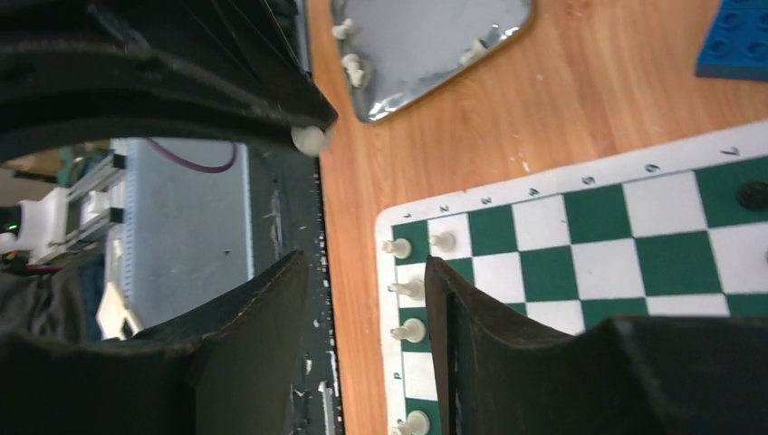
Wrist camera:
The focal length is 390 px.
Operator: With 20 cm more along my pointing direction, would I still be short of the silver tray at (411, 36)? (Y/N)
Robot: Y
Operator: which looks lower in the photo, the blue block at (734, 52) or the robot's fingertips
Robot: The robot's fingertips
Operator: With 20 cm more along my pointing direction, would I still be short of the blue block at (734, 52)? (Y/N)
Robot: N
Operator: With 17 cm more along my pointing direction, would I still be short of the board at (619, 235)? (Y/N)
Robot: N
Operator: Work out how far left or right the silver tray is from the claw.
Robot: 3.5 cm right
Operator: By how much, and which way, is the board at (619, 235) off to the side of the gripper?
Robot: 16.1 cm right
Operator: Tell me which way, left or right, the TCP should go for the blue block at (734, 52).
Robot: Right
